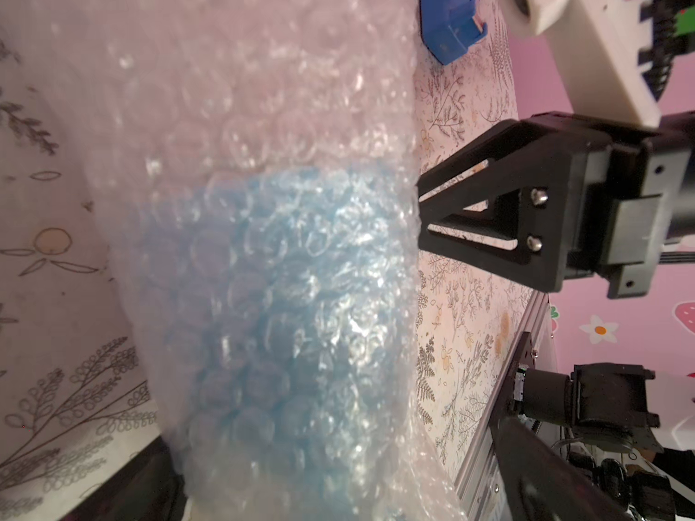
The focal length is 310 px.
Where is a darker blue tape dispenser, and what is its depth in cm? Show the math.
Location: (450, 28)
Opposite edges: (420, 15), (475, 15)
Apparent size = 475 - 420 = 55 px
True size ≈ 4.6 cm
Depth = focal length × true size / apparent size = 310 × 4.6 / 55 = 25.9 cm
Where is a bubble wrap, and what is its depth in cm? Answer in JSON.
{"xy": [224, 84], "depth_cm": 5.4}
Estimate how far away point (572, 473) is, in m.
0.07
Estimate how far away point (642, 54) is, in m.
0.11
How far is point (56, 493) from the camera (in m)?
0.09
